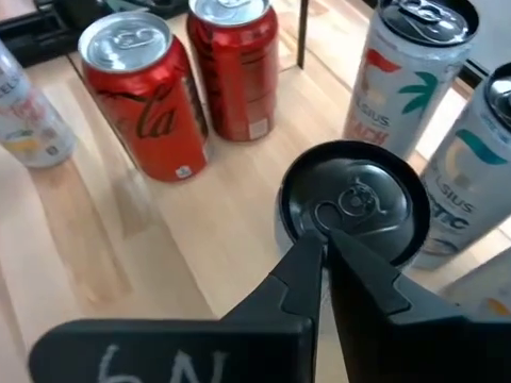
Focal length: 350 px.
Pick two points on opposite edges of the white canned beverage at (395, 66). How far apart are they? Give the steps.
Actual span ≈ 5.2 cm
Opposite edges: (363, 55), (451, 85)
Apparent span = sqrt((451 - 363)^2 + (85 - 55)^2) = 93 px
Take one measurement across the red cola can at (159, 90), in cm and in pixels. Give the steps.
Actual span ≈ 6.1 cm
Opposite edges: (107, 116), (192, 74)
Apparent span = sqrt((192 - 107)^2 + (116 - 74)^2) = 95 px
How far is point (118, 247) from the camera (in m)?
0.317
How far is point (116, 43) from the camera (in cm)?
20.6
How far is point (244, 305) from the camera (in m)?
0.062
